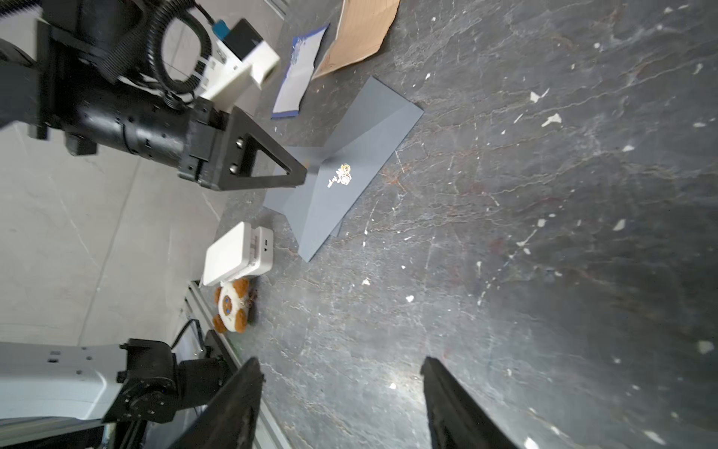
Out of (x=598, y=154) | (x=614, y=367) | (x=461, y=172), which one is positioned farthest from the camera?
(x=461, y=172)

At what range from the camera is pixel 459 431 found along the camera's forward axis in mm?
63

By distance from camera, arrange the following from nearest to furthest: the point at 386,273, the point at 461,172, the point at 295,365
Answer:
the point at 461,172
the point at 386,273
the point at 295,365

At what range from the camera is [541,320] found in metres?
0.16

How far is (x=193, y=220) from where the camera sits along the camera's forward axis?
62.9cm

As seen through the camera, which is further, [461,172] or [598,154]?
[461,172]

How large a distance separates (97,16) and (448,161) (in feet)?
0.98

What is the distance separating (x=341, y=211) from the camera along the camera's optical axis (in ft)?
1.03

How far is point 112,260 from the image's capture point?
0.54 m

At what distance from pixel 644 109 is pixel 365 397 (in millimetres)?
284

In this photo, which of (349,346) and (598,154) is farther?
(349,346)

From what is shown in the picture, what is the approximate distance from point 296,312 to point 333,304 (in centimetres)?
6.9

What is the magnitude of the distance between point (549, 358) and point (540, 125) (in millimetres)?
152

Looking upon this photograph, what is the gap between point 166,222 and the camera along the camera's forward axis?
593 millimetres

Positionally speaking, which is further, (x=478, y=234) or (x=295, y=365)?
(x=295, y=365)

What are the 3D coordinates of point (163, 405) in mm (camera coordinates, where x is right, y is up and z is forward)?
(-239, -221, 329)

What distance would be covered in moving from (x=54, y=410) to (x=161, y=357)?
10.0cm

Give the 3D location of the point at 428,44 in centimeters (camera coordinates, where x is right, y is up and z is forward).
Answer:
(9.3, 18.9, 28.1)

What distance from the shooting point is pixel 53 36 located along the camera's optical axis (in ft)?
0.60

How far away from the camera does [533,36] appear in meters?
0.21

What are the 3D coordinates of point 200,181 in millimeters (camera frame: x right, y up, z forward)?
(-118, 33, 204)

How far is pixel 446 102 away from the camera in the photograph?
9.78 inches

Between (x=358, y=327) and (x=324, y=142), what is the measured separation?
247mm
